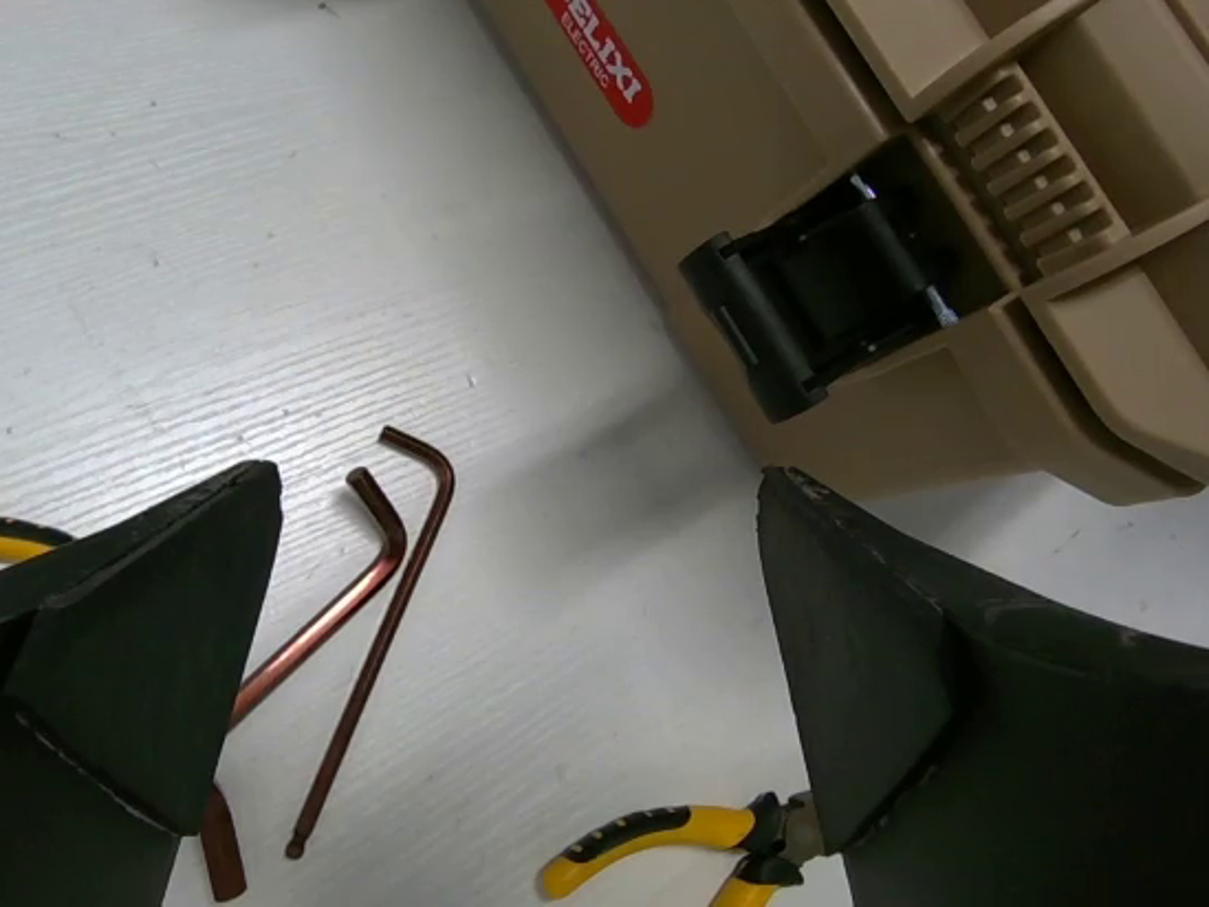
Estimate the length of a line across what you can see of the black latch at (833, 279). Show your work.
Actual size ≈ 5.4 cm
Edge pixels: (730, 341), (912, 233)
Size in the image = √((912 − 730)² + (341 − 233)²) = 212 px
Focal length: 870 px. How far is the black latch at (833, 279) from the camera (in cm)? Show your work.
Depth = focal length × actual size / size in the image = 870 × 5.4 / 212 = 22.2 cm
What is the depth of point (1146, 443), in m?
0.204
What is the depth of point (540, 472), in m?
0.348
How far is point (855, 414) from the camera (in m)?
0.311
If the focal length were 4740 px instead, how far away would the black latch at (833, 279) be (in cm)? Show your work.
Depth = focal length × actual size / size in the image = 4740 × 5.4 / 212 = 120.7 cm
